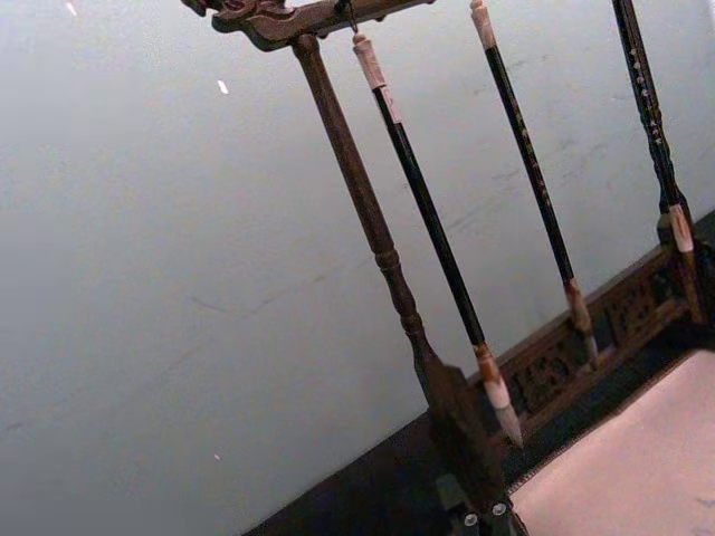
[INFO] farthest of the point at column 625, row 135 and the point at column 267, row 384: the point at column 625, row 135
[INFO] closer to camera (the point at column 504, row 158 vs the point at column 32, row 451): the point at column 32, row 451
[INFO] the point at column 337, row 206 depth value: 15.0 inches
[INFO] distance the point at column 337, row 206 to the point at column 504, row 158: 6.9 inches
